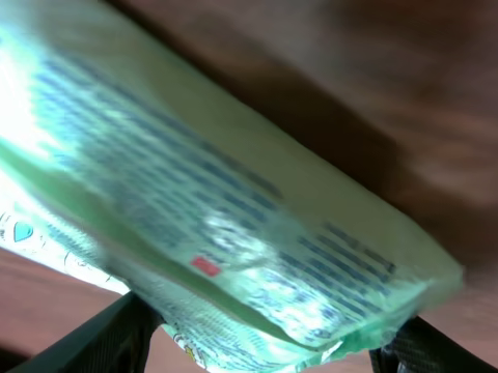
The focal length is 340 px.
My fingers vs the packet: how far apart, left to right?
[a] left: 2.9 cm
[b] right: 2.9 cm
a

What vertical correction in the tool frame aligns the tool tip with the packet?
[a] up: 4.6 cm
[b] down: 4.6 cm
a

